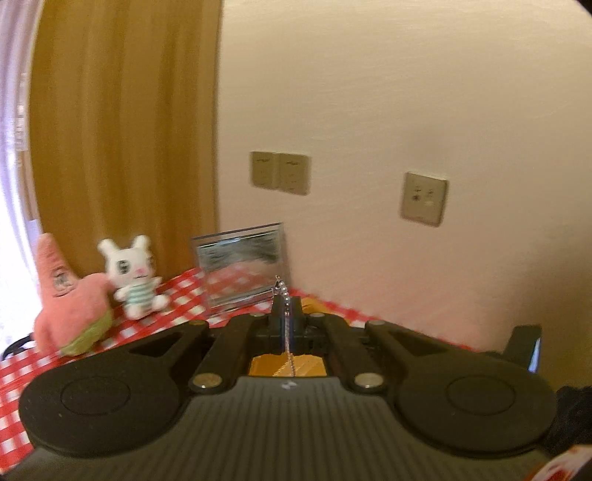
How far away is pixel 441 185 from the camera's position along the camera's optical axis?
1.437 feet

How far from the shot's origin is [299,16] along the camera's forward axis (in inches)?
19.24

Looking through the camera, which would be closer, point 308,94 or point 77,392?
point 77,392

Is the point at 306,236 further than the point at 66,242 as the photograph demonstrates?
Yes

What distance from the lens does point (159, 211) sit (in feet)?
2.131

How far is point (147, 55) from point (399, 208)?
2.173 ft

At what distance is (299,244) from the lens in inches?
26.60

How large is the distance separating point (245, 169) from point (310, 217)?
22.5cm

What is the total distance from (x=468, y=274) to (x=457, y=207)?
134mm

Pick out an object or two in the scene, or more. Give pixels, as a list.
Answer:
- yellow tray [289,365]
- thin silver chain [285,296]

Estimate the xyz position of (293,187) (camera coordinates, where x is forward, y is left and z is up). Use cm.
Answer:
(63.7, -1.3, 10.9)

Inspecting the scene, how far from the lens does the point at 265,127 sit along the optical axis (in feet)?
2.100

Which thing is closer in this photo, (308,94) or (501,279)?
(501,279)

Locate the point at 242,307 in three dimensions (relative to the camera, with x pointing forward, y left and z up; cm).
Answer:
(62.1, 10.6, -17.0)

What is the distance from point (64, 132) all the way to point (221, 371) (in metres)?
0.598

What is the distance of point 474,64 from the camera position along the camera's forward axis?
33.2 cm

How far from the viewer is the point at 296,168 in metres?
0.615

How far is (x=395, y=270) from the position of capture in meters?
0.544
